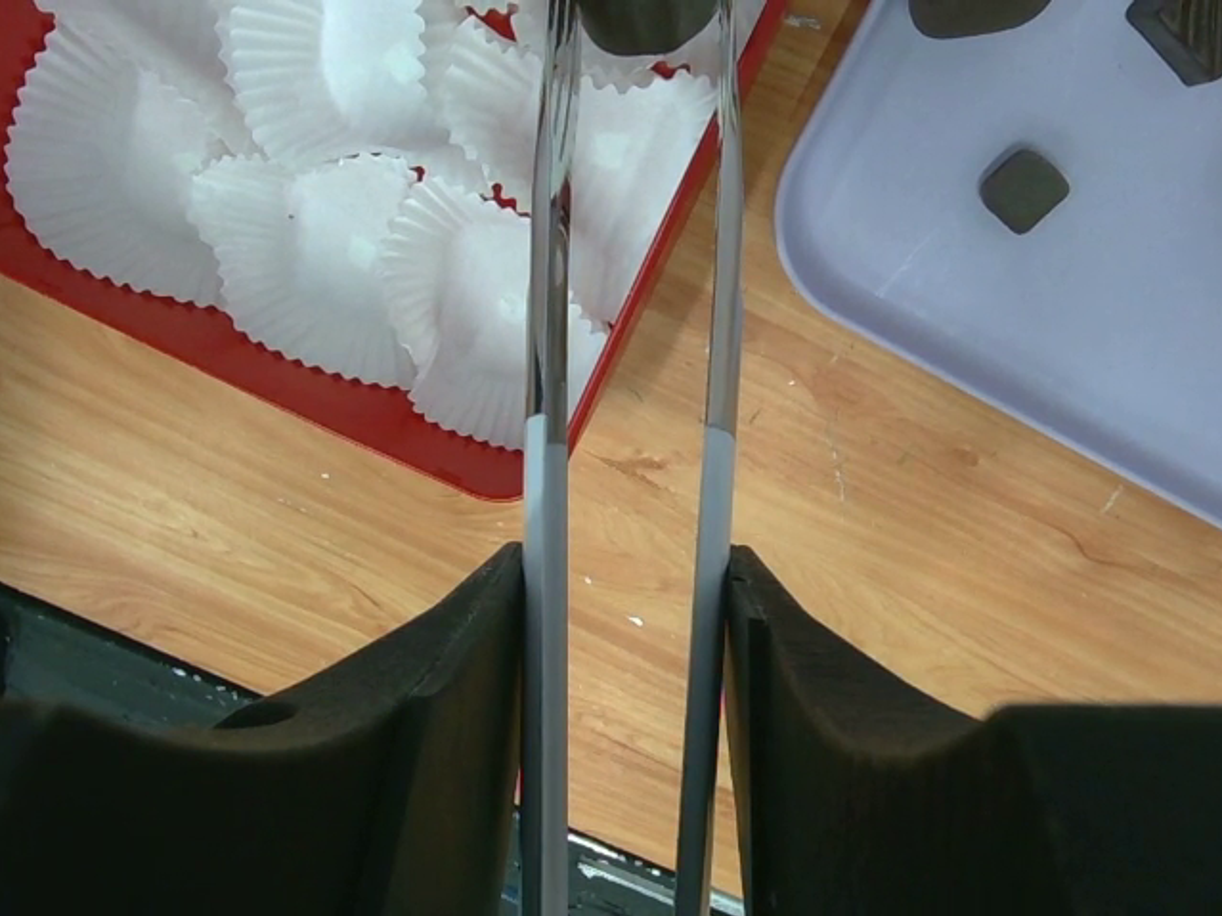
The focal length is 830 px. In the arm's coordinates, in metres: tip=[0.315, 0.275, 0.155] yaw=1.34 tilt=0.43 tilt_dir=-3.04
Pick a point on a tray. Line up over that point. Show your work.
Tray: pixel (1123, 324)
Going straight down, the gripper lands at: (706, 335)
Error right in the image ≈ 0.125 m
Error up in the image ≈ 0.012 m
Image right, in the arm's axes = (cos(yaw), sin(yaw)) = (cos(1.34), sin(1.34)) = (0.229, 0.973)
Image up, in the arm's axes = (-sin(yaw), cos(yaw)) = (-0.973, 0.229)
Move = error right × image right + error up × image up = 0.125 × (0.229, 0.973) + 0.012 × (-0.973, 0.229) = (0.017, 0.124) m
Goal = tip + move = (0.315, 0.275) + (0.017, 0.124) = (0.332, 0.399) m
Distance to move = √(0.017² + 0.124²) = 0.125 m
Lined up before moving (within 0.02 m)? 0.125 ≥ 0.02, so no
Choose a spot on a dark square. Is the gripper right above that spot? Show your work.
Dark square: pixel (1025, 186)
Going straight down, the gripper lands at: (706, 335)
Error right in the image ≈ 0.088 m
Error up in the image ≈ 0.051 m
Image right, in the arm's axes = (cos(yaw), sin(yaw)) = (cos(1.34), sin(1.34)) = (0.229, 0.973)
Image up, in the arm's axes = (-sin(yaw), cos(yaw)) = (-0.973, 0.229)
Move = error right × image right + error up × image up = 0.088 × (0.229, 0.973) + 0.051 × (-0.973, 0.229) = (-0.029, 0.097) m
Goal = tip + move = (0.315, 0.275) + (-0.029, 0.097) = (0.286, 0.372) m
Distance to move = √((-0.029)² + 0.097²) = 0.101 m
Lined up (within 0.02 m)? 0.101 ≥ 0.02, so no
